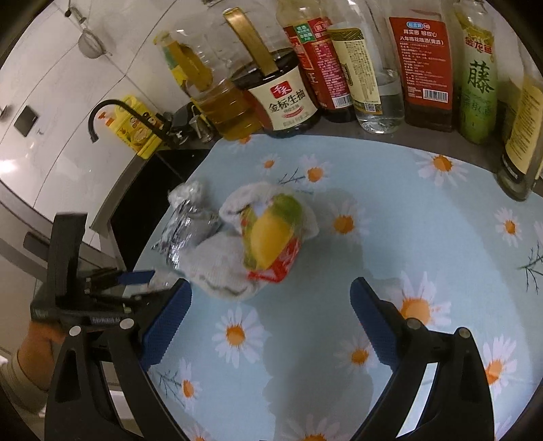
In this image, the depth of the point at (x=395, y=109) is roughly 175 mm.
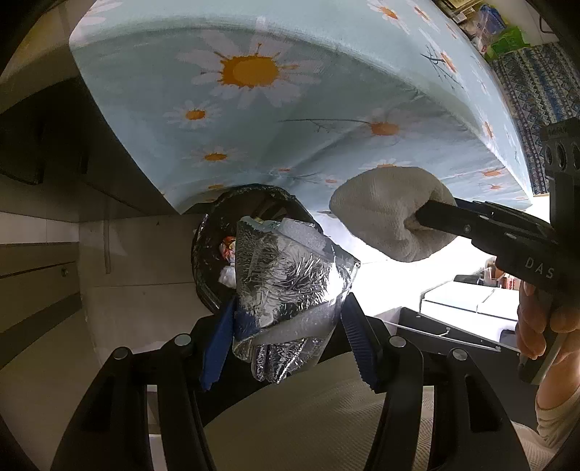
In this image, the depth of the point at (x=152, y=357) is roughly 63 mm.
